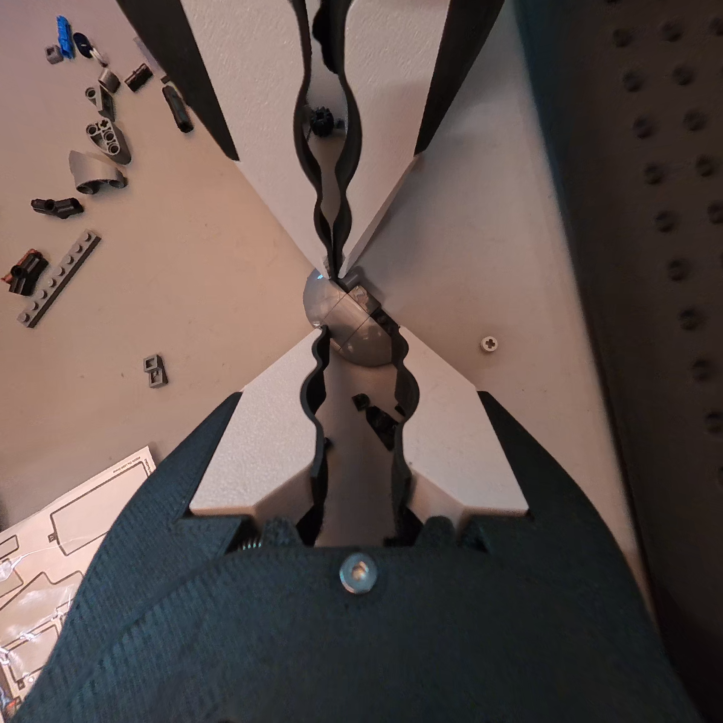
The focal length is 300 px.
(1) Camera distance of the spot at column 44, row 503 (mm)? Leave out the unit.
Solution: 165
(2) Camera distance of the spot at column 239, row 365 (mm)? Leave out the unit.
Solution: 164
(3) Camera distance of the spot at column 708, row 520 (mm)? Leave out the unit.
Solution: 125
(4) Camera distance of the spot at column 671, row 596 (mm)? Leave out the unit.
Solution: 132
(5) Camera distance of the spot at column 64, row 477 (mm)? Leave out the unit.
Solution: 165
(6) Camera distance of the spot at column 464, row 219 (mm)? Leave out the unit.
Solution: 161
